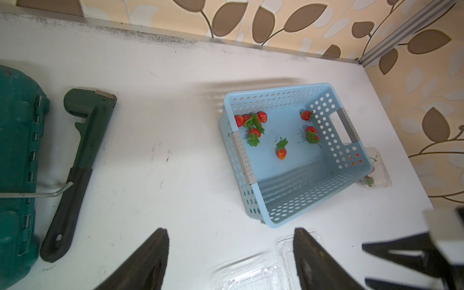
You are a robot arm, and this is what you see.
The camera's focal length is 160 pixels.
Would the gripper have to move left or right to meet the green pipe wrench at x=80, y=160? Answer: Left, I think.
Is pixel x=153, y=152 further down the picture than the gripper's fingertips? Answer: No.
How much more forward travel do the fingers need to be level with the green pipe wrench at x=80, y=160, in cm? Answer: 13.3 cm forward.
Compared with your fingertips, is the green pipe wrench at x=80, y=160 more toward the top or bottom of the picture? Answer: The green pipe wrench at x=80, y=160 is nearer the top of the picture than the fingertips.
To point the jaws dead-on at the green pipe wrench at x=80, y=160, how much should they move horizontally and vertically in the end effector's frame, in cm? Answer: Move 21.6 cm left and 3.7 cm down.
